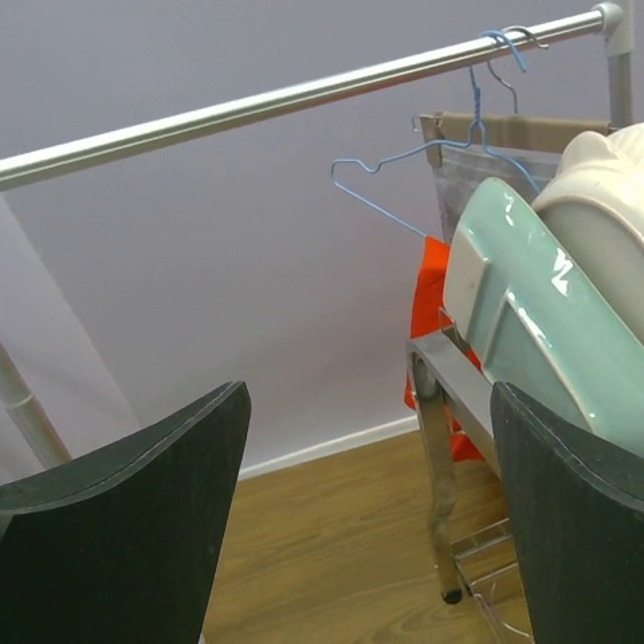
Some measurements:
Which side of the image, right or left, is farther from the orange cloth at pixel (432,271)?
left
To centre the orange cloth at pixel (432,271) in the frame, would a left or right pan of the camera help?
right
